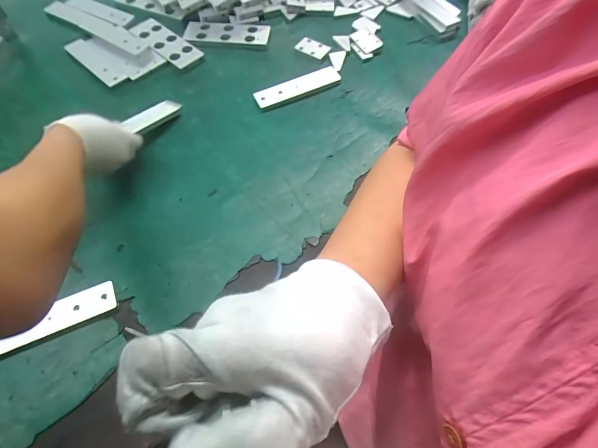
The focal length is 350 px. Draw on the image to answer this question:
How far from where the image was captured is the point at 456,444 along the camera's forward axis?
0.163 m

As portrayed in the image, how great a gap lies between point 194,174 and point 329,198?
0.207 metres

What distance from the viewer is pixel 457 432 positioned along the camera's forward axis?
0.540 ft

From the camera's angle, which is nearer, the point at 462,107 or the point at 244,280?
the point at 462,107

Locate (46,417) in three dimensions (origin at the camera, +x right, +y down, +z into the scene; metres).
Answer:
(-0.272, 0.209, 0.380)

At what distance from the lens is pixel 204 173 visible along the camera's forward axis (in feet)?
1.755

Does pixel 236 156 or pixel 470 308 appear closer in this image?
pixel 470 308

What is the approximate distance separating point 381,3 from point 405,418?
746 mm

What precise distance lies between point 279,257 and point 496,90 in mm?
342

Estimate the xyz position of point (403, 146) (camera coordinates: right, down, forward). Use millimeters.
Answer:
(91, -67, 308)

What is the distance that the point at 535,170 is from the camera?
0.493ft

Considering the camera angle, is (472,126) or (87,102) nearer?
(472,126)

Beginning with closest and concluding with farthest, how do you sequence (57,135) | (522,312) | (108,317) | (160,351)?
(160,351), (522,312), (57,135), (108,317)

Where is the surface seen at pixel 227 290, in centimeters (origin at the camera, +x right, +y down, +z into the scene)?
(-9.2, 8.5, 45.2)

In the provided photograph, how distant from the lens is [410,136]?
0.935ft

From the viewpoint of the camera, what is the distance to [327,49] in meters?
0.656

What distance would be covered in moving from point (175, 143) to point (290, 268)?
27.8 centimetres

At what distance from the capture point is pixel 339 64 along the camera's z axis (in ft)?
2.059

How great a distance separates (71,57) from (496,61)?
73.9 cm

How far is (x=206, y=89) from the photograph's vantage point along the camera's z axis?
2.028 ft

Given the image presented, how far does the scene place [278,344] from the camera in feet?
0.439

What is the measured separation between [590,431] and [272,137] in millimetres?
507

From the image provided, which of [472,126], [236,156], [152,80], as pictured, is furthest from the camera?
[152,80]
